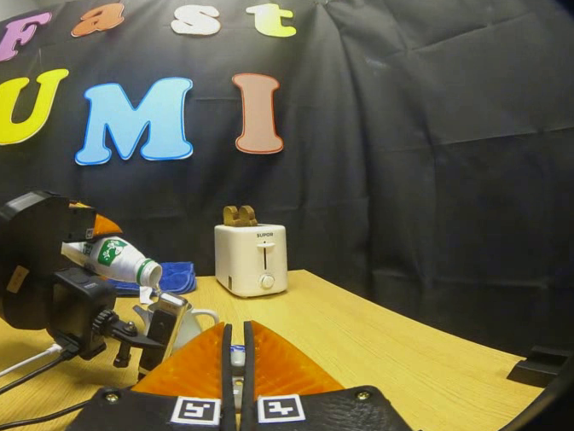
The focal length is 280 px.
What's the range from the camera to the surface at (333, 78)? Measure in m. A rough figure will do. 0.87 m.
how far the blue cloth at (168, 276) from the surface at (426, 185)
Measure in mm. 686 mm.
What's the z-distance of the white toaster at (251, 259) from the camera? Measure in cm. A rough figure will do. 55 cm.
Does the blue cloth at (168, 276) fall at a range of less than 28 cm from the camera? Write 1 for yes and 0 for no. 0
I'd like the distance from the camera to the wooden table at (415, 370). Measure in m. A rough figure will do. 0.23 m.
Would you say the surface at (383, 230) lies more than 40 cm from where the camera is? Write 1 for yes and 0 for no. 1
